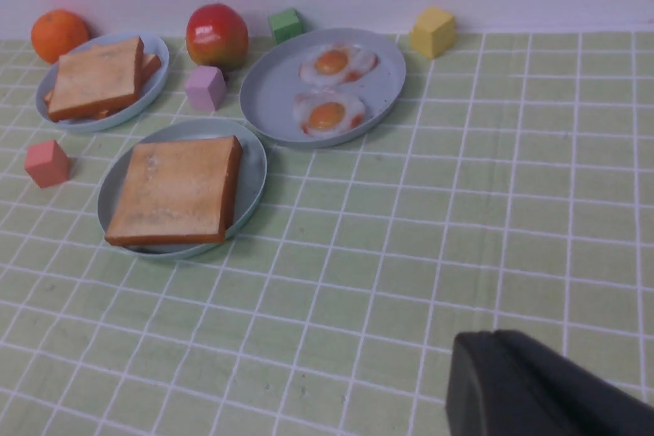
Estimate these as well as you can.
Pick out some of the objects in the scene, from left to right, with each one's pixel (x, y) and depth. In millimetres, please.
1. red cube: [46, 162], 647 mm
2. orange fruit: [57, 33], 796 mm
3. bread slice: [89, 82], 721 mm
4. bread slice: [152, 63], 743 mm
5. bread slice: [177, 192], 553 mm
6. purple cube: [206, 88], 657 mm
7. red apple: [217, 35], 668 mm
8. gray plate: [251, 180], 590 mm
9. gray plate: [268, 92], 670 mm
10. green cube: [285, 25], 691 mm
11. fried egg: [324, 113], 614 mm
12. fried egg: [336, 64], 659 mm
13. yellow cube: [433, 33], 613 mm

